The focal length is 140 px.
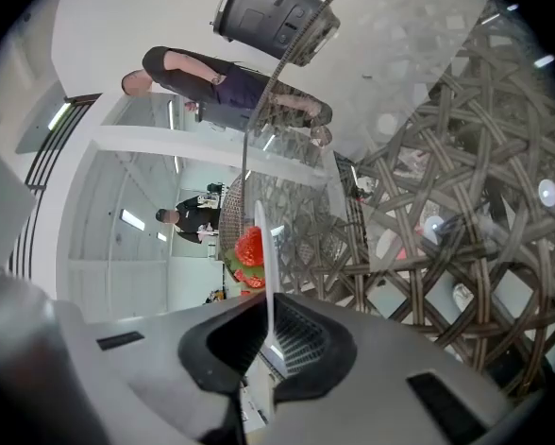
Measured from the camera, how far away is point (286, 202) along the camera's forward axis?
0.215m

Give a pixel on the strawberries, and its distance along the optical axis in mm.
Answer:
(250, 248), 140 mm

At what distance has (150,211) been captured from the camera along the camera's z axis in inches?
121.72

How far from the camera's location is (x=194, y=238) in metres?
1.645

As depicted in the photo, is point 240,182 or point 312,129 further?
point 240,182

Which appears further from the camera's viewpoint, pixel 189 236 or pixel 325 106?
pixel 189 236

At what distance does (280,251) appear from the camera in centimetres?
21.6

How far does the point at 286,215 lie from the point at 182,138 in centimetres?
170.6

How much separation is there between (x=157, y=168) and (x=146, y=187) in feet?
2.647

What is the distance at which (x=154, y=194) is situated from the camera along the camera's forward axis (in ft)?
10.581

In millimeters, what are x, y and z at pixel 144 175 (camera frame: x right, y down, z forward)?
(-3186, -1133, 2584)

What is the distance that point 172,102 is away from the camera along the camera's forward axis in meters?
2.429

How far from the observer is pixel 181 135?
1232mm

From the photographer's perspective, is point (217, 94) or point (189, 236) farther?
point (189, 236)

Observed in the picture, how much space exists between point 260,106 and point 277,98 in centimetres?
9.2

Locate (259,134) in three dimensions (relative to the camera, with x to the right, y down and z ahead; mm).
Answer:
(-46, -225, 329)

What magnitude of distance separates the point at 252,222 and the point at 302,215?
156 millimetres

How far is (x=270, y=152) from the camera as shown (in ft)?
0.889
